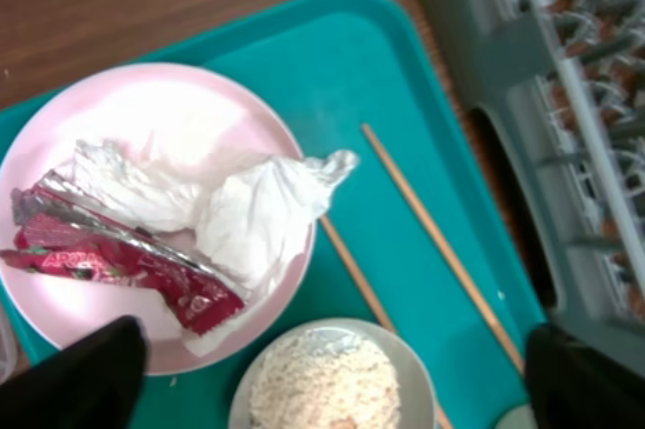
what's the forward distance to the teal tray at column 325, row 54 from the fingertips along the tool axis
approx. 24.3 cm
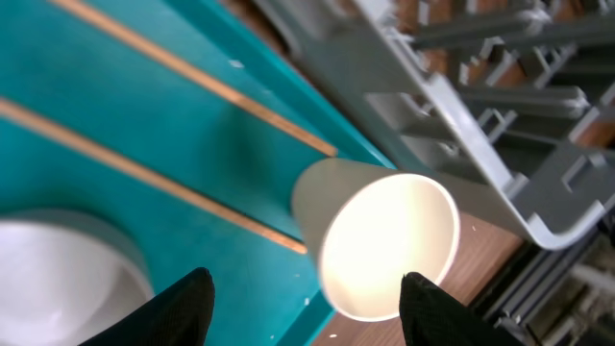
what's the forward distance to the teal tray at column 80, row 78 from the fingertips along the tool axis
approx. 9.5 cm
